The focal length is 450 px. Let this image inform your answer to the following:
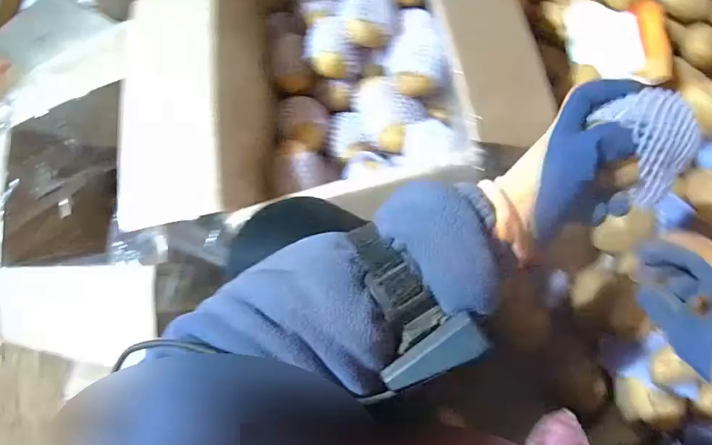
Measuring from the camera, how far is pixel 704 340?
22.0 centimetres

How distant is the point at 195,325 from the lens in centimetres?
27.8

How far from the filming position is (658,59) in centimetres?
49.3

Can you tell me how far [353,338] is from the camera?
259 millimetres

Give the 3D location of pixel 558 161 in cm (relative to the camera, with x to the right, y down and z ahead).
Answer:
(12.8, -4.1, 26.3)

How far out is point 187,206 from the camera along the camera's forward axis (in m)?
0.488

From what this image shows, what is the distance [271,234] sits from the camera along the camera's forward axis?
405 mm

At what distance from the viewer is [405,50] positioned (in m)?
0.614

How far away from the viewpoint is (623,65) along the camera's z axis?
2.006 ft

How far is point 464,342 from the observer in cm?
26.1
